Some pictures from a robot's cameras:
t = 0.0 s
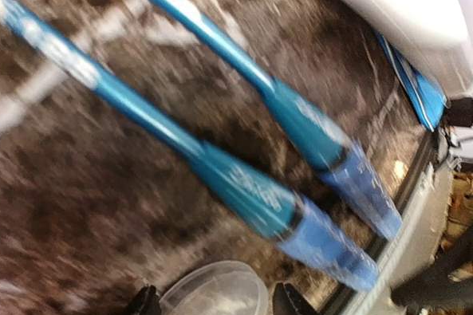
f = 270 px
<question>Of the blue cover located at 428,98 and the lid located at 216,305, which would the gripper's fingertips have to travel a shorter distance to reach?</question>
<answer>The lid.</answer>
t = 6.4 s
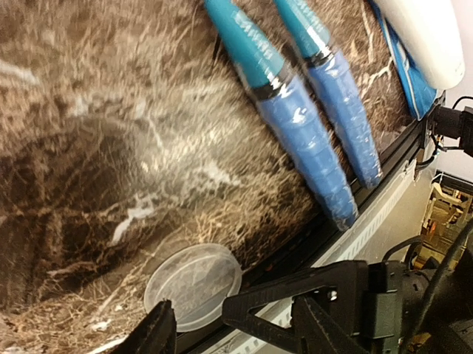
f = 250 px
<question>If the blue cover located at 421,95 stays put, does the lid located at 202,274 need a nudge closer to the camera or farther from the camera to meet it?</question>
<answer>Farther.</answer>
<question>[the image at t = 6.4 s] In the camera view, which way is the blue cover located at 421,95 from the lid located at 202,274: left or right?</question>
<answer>Right.</answer>
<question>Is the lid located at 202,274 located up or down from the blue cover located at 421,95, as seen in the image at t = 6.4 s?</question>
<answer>Down.</answer>
